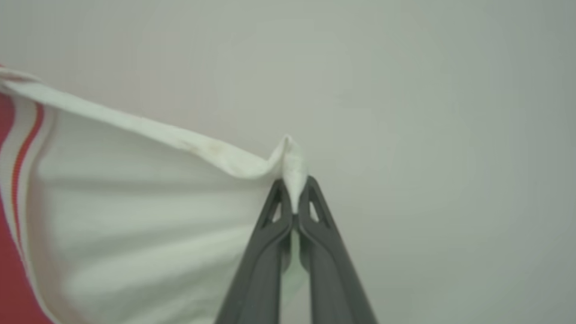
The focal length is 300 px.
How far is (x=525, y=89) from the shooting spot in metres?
0.292

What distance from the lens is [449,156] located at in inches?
11.70

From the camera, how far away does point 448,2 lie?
28.6 cm

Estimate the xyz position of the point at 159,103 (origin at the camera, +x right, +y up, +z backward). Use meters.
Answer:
(-0.140, 0.064, -0.320)

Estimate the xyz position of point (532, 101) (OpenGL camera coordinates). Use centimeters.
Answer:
(25.6, 6.3, -29.4)

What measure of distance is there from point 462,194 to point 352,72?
0.565 ft

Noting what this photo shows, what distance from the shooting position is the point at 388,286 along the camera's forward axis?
32.8 cm

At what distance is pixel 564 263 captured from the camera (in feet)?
1.022

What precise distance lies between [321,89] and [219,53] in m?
0.114

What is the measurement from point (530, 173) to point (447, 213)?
0.311 feet

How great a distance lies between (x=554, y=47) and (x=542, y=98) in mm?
51

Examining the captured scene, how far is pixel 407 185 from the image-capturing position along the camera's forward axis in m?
0.299

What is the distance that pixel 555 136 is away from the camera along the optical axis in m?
0.297

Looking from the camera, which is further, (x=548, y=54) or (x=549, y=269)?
(x=549, y=269)

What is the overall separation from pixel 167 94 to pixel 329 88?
0.175 metres

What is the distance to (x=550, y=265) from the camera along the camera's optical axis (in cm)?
31.3

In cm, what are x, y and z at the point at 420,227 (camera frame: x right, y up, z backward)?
(14.2, -7.0, -30.9)

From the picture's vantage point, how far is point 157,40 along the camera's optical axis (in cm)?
30.9

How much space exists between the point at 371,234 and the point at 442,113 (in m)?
0.148
